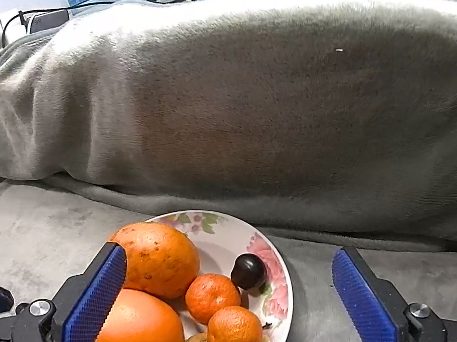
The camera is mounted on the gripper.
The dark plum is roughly 25 millimeters across.
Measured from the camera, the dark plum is 203 millimeters away.
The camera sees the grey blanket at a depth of 188 millimeters.
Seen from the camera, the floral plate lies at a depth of 196 millimeters.
